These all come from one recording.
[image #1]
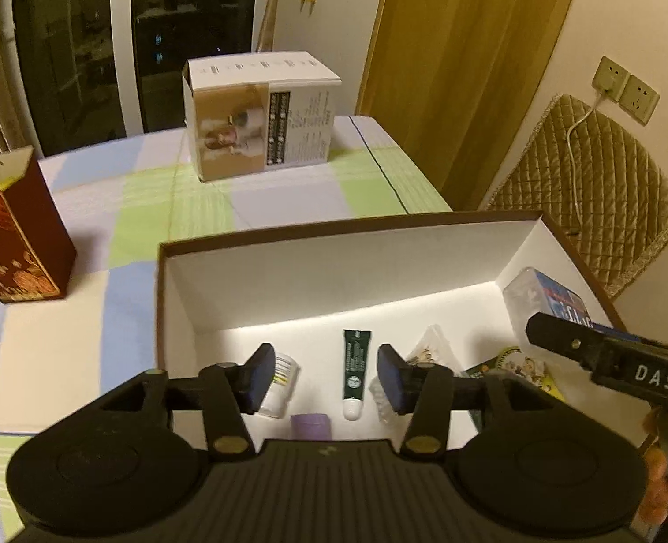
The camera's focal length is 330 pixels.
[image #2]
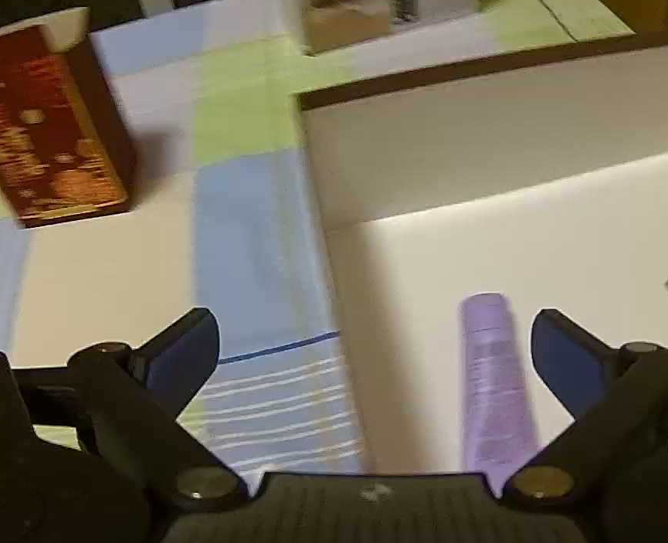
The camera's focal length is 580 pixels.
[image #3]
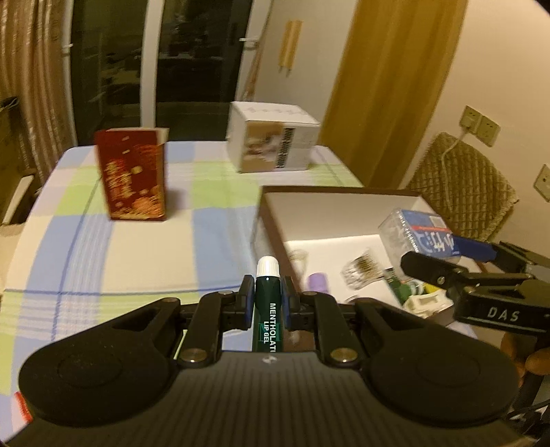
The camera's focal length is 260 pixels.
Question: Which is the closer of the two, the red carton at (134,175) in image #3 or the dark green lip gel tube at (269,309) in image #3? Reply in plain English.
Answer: Should be the dark green lip gel tube.

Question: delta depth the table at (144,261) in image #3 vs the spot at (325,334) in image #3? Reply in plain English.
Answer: The gap is 287 mm.

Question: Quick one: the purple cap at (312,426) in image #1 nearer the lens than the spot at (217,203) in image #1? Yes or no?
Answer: Yes

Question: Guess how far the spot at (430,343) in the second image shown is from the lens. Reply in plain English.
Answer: I'd estimate 337 mm.

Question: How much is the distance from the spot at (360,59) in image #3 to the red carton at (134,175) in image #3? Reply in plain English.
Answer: My estimate is 686 mm.

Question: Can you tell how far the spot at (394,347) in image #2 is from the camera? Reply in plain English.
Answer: About 339 mm.

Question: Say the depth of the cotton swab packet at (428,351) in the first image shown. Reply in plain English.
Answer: The camera is 281 mm from the cotton swab packet at (428,351) in the first image shown.

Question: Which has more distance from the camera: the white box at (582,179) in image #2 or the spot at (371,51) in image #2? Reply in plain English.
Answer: It would be the spot at (371,51) in image #2.

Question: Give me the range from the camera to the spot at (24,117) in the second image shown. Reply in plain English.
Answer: It's roughly 347 mm from the lens.

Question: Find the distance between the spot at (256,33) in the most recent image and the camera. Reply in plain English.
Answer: Close to 1247 mm.

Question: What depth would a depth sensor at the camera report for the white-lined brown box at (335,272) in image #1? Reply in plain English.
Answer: Approximately 256 mm.

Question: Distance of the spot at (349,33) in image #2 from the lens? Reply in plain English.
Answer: Looks like 513 mm.

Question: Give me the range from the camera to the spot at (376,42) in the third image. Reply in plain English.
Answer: It's about 590 mm away.

